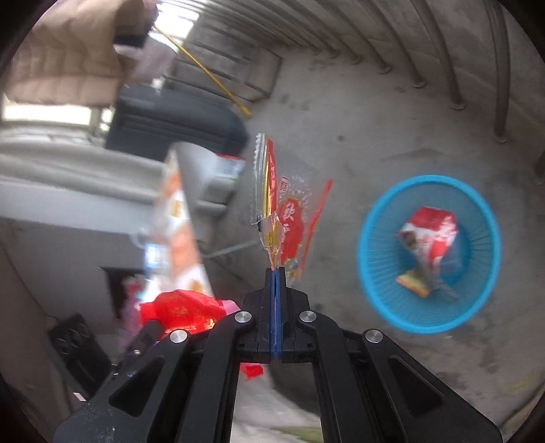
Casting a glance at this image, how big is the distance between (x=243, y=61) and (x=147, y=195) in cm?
103.0

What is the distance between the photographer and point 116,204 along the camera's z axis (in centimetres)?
93.5

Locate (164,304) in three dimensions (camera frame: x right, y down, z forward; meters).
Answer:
(-0.082, 0.059, 0.129)

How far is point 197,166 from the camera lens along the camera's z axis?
1.025m

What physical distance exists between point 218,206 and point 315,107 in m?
0.785

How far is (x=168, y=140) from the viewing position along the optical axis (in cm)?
90.3

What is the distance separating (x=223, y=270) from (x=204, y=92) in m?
1.243

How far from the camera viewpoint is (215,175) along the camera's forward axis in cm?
108.6

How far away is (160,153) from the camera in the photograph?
36.14 inches

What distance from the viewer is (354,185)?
0.566 m

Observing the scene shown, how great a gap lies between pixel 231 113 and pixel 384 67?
84.8cm

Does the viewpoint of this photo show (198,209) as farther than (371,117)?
Yes

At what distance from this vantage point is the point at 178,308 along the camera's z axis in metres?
0.129

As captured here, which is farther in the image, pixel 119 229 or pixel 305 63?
pixel 119 229

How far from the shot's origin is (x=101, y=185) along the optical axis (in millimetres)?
777

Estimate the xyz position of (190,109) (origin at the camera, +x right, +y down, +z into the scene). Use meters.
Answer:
(-0.434, -0.567, 0.861)

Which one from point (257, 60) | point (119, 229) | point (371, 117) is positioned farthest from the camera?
point (119, 229)
